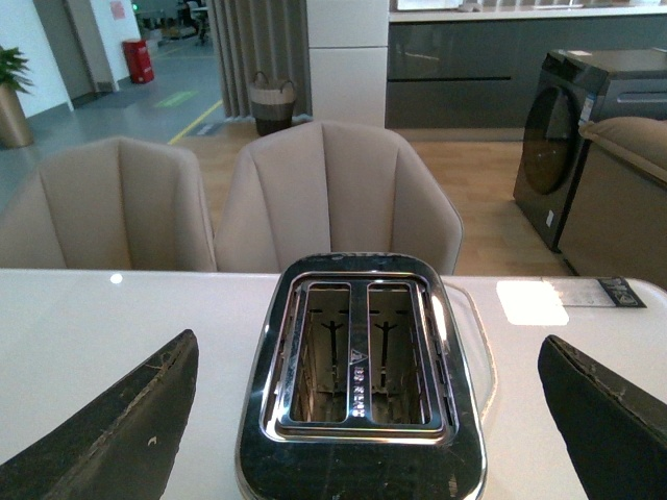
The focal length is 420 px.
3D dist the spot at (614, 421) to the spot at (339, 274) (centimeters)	31.5
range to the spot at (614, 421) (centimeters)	7.6
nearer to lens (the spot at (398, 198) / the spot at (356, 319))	spot at (356, 319)
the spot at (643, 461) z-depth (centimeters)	7.1
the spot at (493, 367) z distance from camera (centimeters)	53.5
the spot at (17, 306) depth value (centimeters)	67.8
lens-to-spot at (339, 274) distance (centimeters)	38.8
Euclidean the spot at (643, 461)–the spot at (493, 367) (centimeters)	50.1
